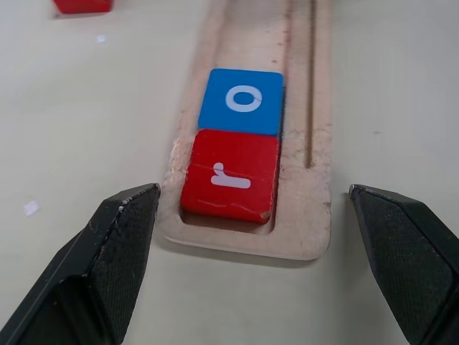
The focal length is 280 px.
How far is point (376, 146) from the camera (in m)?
0.105
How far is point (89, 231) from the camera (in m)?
0.067
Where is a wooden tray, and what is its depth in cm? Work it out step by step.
Pixel: (301, 115)
Edges: (177, 129), (330, 130)
Size in pixels = sqrt((330 - 177)^2 + (130 - 129)^2) = 153 px
Real size ≈ 5.9 cm
Depth = focal length * real size / size in pixels = 280 * 5.9 / 153 = 10.8 cm
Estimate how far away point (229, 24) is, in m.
0.136
